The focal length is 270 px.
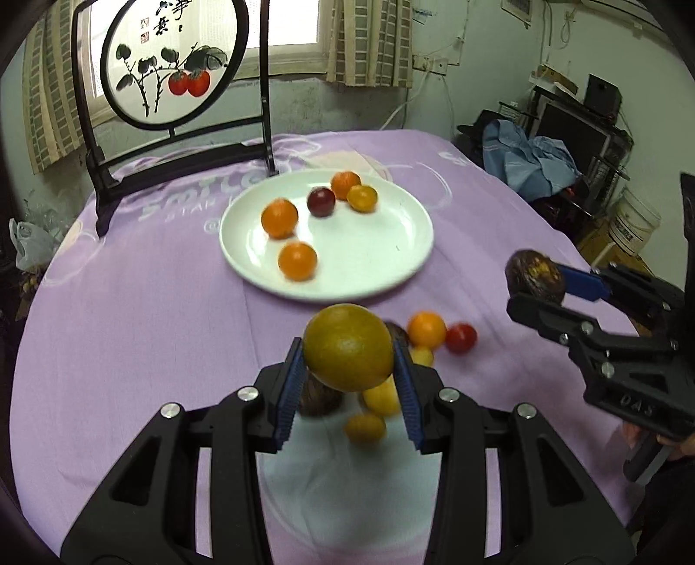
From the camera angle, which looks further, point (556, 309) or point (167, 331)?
point (167, 331)

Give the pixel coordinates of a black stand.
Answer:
(174, 65)

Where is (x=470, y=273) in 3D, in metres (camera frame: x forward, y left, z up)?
(0.296, -0.147, 0.003)

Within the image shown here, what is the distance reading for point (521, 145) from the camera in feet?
2.956

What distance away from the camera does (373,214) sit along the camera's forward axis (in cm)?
36.2

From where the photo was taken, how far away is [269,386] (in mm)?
83

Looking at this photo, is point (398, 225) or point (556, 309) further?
point (398, 225)

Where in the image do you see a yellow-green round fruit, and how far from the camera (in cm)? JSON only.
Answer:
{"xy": [348, 347], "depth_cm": 9.9}

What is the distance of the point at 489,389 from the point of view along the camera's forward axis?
20.3cm

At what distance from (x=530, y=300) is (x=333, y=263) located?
0.212m

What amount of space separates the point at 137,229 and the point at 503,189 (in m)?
0.667

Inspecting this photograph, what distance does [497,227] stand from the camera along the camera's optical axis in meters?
0.359

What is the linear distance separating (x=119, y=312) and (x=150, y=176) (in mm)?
283

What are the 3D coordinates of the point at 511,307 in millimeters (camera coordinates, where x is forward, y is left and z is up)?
(124, -88, -17)

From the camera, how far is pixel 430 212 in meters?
0.367

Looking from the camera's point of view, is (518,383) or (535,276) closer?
(535,276)

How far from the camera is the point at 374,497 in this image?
0.469 ft

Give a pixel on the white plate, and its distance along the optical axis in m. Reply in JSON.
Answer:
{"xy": [391, 261], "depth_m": 0.298}

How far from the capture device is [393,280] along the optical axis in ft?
0.788

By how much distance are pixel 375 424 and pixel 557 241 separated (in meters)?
0.437
